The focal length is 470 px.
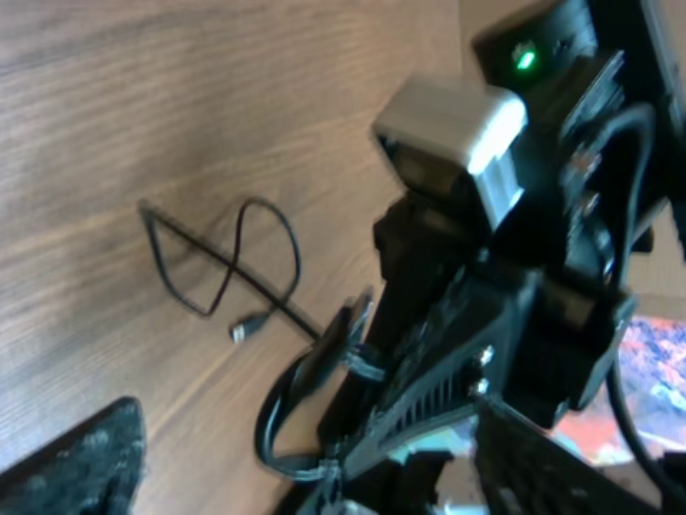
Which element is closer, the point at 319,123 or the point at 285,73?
the point at 285,73

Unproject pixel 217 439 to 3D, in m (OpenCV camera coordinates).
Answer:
(-0.114, 0.166, 0.416)

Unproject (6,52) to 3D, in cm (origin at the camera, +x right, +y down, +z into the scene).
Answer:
(-19.2, -11.7, 25.1)

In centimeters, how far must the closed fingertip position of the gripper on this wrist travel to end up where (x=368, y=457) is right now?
8.1

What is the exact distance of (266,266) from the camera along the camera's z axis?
1.480 feet

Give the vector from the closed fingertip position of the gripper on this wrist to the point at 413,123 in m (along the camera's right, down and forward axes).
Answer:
(0.028, -0.074, 0.045)

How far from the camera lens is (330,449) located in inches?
6.49

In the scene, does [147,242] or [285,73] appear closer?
[147,242]

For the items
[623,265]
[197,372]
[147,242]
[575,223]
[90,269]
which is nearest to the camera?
[575,223]

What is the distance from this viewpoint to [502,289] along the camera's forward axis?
165 millimetres

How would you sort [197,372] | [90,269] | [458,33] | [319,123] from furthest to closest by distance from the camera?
[458,33], [319,123], [197,372], [90,269]

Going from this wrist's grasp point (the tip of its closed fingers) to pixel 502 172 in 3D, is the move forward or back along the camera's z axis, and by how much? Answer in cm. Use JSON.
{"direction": "forward", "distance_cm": 4.2}

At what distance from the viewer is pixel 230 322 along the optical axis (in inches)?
16.41

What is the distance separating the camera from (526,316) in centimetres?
17.6

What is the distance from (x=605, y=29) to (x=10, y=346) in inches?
13.57

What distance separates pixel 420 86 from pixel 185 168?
262mm

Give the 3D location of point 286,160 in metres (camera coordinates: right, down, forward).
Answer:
(-0.057, -0.096, 0.462)

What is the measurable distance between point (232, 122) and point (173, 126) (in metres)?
0.062

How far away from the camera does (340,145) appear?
53.7cm

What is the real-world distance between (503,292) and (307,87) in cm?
37.8

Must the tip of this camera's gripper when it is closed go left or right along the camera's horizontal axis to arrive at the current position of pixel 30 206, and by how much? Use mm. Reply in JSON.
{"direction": "left", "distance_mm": 182}

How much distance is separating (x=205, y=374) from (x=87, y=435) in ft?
1.120

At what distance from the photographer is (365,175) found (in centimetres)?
58.9

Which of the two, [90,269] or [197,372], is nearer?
[90,269]

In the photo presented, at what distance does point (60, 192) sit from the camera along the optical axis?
0.283 meters

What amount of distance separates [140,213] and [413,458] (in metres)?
0.374

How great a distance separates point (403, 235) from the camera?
0.193 metres
